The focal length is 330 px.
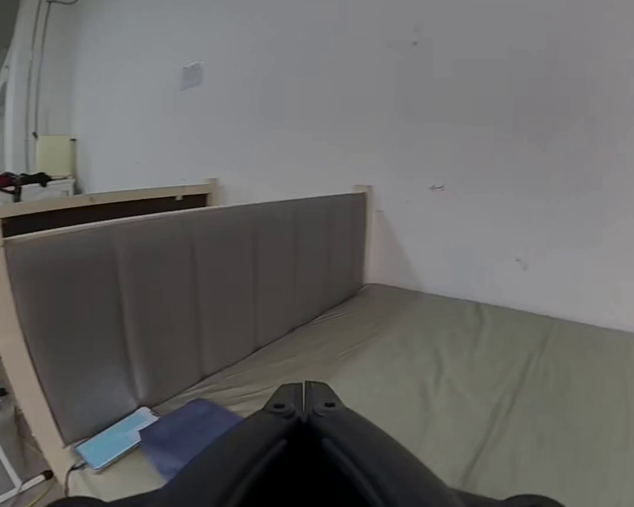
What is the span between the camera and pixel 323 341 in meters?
0.853

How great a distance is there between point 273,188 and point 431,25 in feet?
3.223

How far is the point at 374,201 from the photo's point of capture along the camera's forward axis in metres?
1.285

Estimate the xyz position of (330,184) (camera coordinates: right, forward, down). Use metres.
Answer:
(0.056, 1.373, -0.289)

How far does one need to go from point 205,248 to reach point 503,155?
0.977 meters

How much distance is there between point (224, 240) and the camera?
66.0cm

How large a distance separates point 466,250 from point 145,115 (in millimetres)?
2165

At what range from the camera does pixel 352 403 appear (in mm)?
608

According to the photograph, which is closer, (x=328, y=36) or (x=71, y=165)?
(x=328, y=36)

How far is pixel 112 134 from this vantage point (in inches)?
91.29

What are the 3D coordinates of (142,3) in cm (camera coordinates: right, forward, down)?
(-132.8, 187.8, -193.8)

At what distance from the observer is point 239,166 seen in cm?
162.5

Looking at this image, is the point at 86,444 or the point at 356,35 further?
the point at 356,35

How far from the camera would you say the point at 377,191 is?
1268 millimetres

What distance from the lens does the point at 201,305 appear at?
0.631m

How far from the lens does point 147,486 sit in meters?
0.367

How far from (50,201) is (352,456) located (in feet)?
4.893

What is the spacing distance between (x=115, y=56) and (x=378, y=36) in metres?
2.351

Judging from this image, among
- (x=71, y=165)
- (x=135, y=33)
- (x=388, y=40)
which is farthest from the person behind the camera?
(x=71, y=165)

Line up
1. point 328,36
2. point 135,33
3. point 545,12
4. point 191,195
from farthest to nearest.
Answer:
point 135,33 > point 191,195 > point 328,36 > point 545,12

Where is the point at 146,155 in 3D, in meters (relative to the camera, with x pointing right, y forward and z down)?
(-1.184, 2.075, -0.688)

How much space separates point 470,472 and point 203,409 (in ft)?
1.540

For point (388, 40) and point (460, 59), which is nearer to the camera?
point (460, 59)
